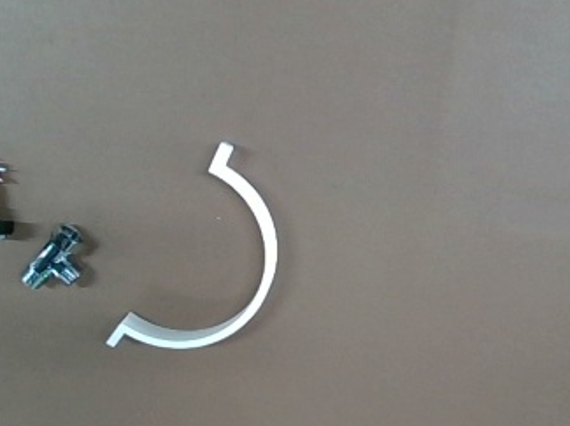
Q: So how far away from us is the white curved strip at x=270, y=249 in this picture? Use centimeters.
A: Its depth is about 56.8 cm.
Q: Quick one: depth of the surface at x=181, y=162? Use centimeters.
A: Its depth is about 57.6 cm.
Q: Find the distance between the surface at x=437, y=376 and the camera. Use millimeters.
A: It's roughly 584 mm from the lens.
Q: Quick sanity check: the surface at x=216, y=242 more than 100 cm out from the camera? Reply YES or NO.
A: NO
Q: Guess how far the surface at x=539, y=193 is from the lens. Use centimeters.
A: The surface at x=539, y=193 sits about 55.3 cm away.
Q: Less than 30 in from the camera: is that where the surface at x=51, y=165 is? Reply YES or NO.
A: YES
